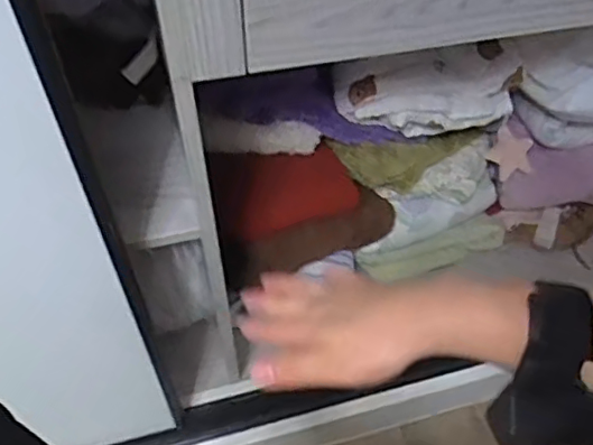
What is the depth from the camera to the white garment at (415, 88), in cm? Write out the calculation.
Opposite edges: (333, 96), (520, 68)
Physical size across the line of sight ≈ 26.5 cm
Size in the image = √((520 - 333)² + (96 - 68)²) = 189 px
Focal length ≈ 650 px
Depth = focal length · physical size / size in the image = 650 · 26.5 / 189 = 91.1 cm
